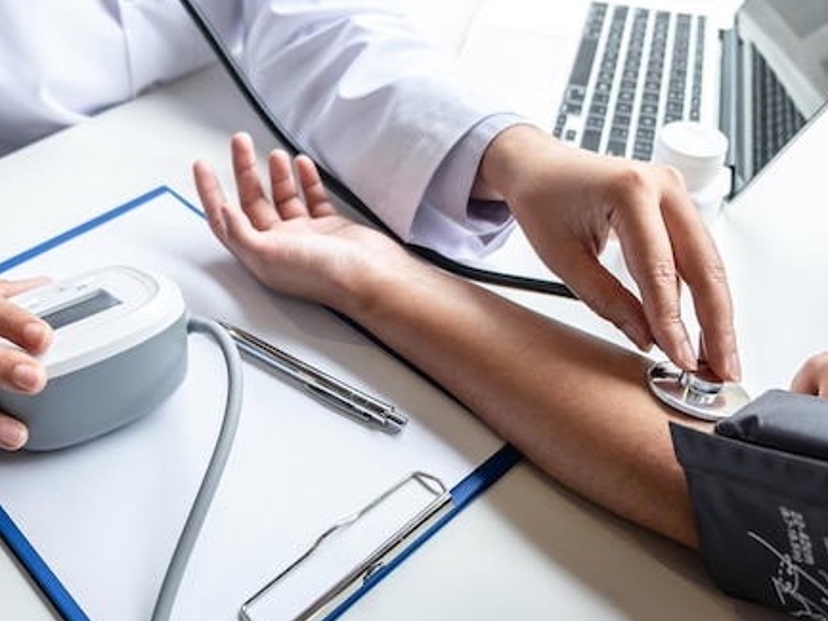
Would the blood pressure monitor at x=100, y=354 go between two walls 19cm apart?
yep
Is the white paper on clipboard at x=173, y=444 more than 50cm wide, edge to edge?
nope
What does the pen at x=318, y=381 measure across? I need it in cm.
1.3
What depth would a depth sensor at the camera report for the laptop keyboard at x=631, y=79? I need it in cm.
95.3
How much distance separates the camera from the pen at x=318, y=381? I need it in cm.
69.9
